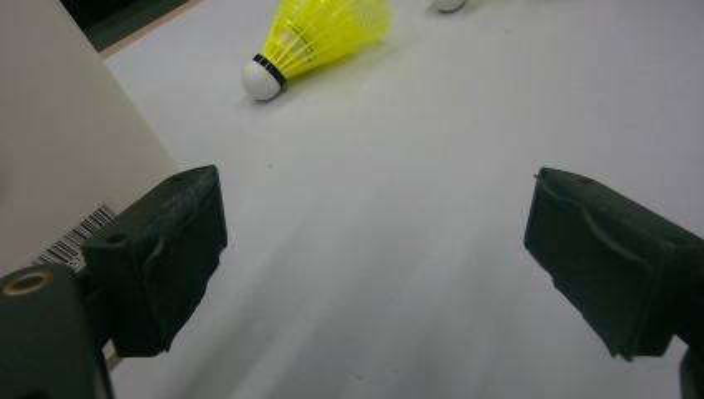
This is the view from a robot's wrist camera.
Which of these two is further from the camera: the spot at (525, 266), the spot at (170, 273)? The spot at (525, 266).
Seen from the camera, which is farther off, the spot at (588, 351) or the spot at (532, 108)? The spot at (532, 108).
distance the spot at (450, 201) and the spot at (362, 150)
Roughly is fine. Roughly 6 centimetres.
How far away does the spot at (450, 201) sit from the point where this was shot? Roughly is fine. Roughly 17 centimetres.
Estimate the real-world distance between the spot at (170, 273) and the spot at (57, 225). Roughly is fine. Roughly 7 centimetres.
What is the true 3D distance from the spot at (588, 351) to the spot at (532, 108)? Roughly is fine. Roughly 13 centimetres.
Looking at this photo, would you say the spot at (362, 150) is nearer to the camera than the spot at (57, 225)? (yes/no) No.
